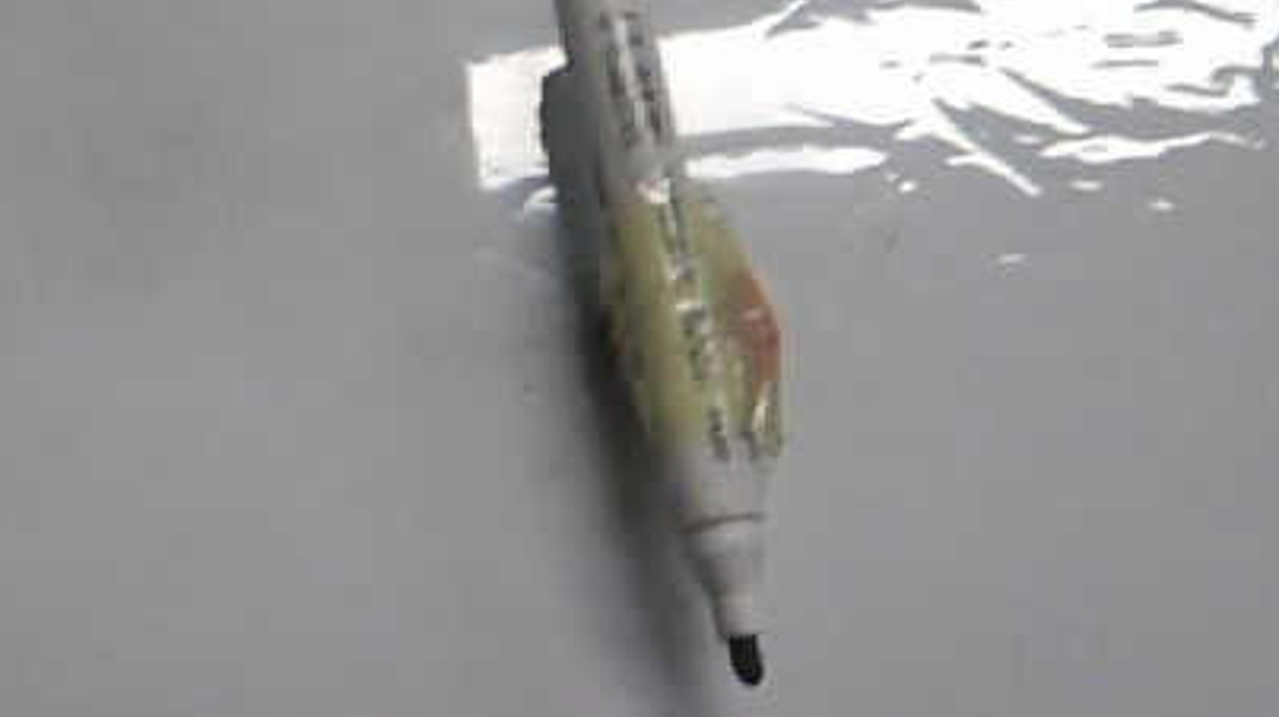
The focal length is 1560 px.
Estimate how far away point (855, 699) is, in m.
0.26
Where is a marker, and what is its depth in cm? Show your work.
Location: (677, 283)
Edges: (612, 335), (759, 282)
Span in the image = sqrt((759 - 612)**2 + (335 - 282)**2) = 156 px
Actual span ~ 2.5 cm
Depth = focal length * actual span / span in the image = 1560 * 2.5 / 156 = 25.0 cm
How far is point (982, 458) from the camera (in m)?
0.27
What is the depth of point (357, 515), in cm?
26.6
